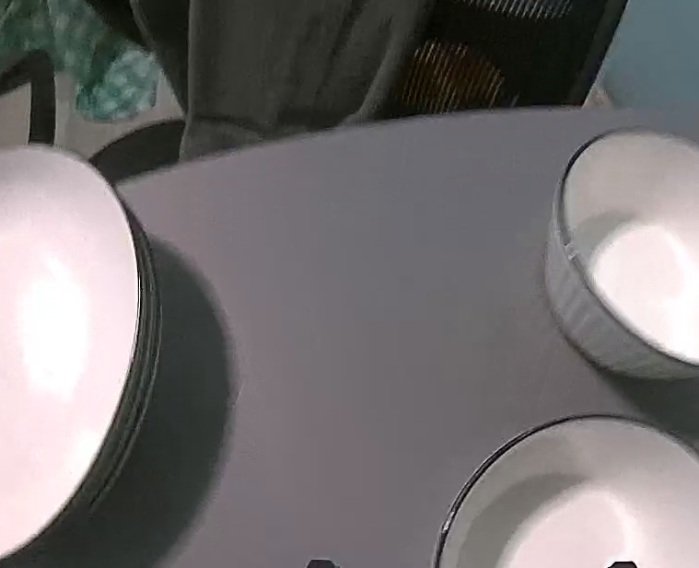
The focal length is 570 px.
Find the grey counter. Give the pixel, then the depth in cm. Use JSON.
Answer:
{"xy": [335, 321], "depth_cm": 24.8}

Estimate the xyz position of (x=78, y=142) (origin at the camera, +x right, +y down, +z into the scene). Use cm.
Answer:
(-60.5, -34.1, 113.2)

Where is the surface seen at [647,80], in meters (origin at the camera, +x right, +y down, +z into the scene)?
(0.311, -0.248, 0.544)

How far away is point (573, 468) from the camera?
19.7 cm

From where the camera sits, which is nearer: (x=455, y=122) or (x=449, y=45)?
(x=455, y=122)

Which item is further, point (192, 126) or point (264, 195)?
point (192, 126)

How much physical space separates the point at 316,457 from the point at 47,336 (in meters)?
0.135

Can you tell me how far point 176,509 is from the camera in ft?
0.702

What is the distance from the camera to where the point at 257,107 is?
473 millimetres

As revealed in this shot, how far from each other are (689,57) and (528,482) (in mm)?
493

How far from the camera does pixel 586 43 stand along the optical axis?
0.972 ft

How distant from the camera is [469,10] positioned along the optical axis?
0.352m

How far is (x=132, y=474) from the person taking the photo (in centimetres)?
22.0

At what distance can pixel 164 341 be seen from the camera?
0.803ft

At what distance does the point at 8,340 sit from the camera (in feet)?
0.758

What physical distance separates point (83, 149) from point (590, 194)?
115.5cm

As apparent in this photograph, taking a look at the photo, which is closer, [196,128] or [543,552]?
[543,552]

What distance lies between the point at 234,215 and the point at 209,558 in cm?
15.5
